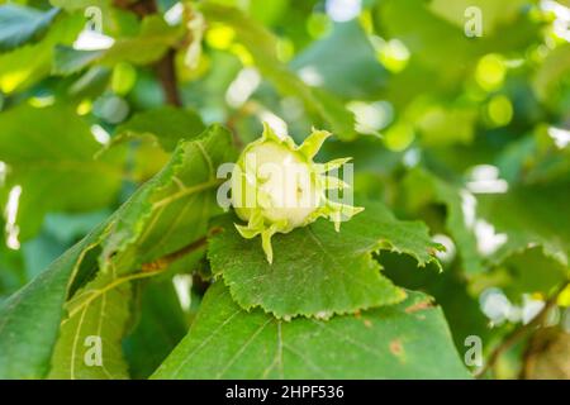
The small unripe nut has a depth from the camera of 278mm.
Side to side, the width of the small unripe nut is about 24mm.
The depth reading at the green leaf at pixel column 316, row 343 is 262mm.
